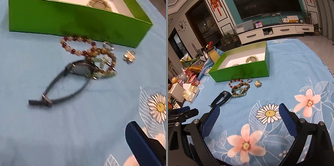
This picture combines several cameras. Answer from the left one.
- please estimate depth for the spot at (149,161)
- Its depth is about 7.8 cm.
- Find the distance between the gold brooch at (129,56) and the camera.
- It's 30.1 cm away.
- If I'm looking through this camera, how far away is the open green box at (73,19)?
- It's 25.6 cm away.
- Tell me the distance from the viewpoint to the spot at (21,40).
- Estimated at 25.0 cm.
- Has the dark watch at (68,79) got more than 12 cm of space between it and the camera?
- Yes
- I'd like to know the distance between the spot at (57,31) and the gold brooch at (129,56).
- 14.7 cm
